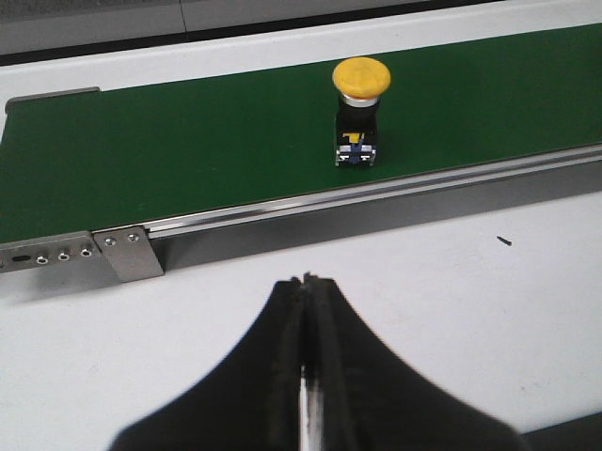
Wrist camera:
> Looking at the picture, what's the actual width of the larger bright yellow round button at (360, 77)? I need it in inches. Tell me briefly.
It measures about 1.5 in.
